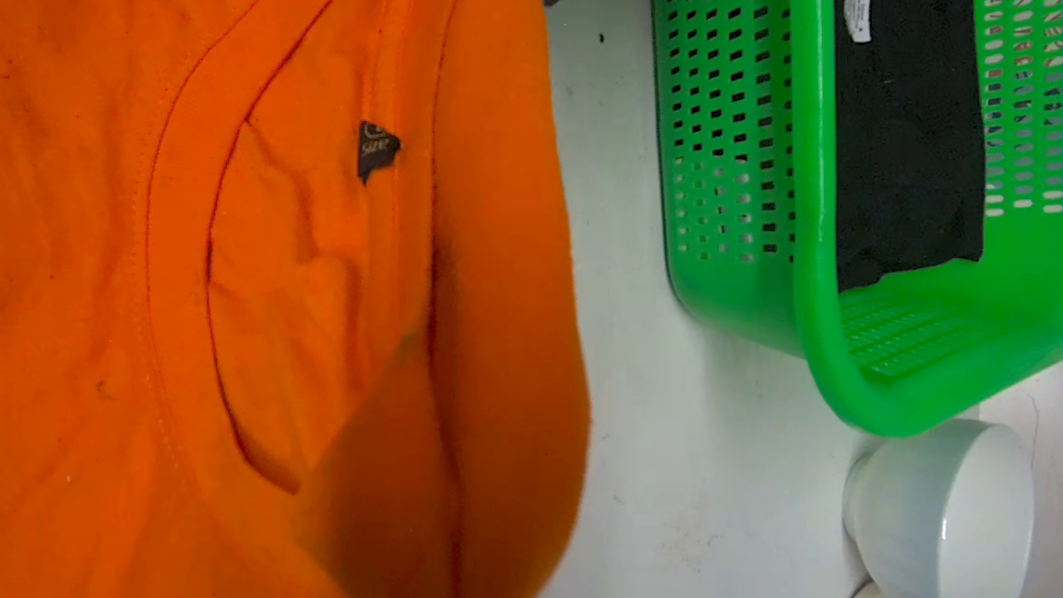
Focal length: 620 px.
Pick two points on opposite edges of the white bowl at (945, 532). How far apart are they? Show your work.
Real span ≈ 11.5 cm
Edges: (843, 514), (1031, 545)
Span in pixels = √((1031 − 843)² + (545 − 514)²) = 191 px
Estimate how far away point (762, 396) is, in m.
0.346
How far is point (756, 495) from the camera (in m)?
0.347
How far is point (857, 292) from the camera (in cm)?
34.6
